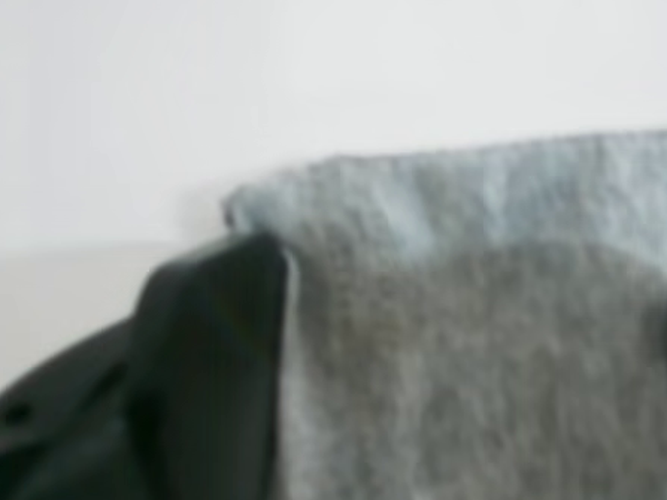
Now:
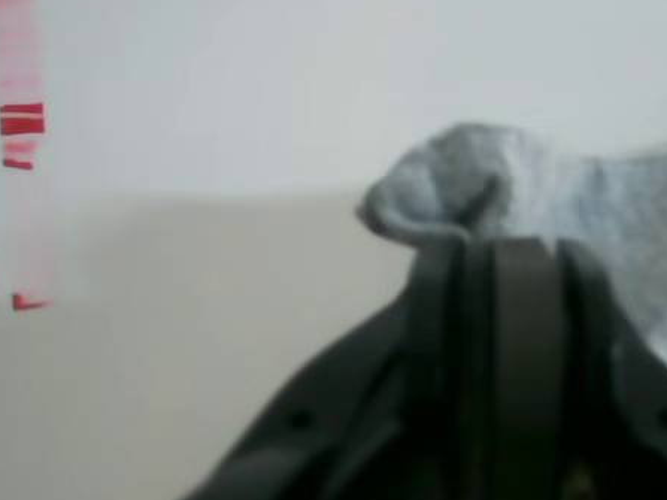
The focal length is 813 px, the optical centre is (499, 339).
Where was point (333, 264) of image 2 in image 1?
hidden
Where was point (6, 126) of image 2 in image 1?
out of view
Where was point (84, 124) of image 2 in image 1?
out of view
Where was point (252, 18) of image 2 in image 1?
out of view
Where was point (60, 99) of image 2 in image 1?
out of view
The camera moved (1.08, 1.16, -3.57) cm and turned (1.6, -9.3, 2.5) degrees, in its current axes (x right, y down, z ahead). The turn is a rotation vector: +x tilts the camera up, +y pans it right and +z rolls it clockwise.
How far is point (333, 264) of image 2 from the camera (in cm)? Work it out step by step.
Same point in image 1: hidden, so can't triangulate
Estimated depth ≈ 16.1 cm
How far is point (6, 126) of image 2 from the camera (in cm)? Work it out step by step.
Same point in image 1: out of view, so can't triangulate
Estimated depth ≈ 16.9 cm
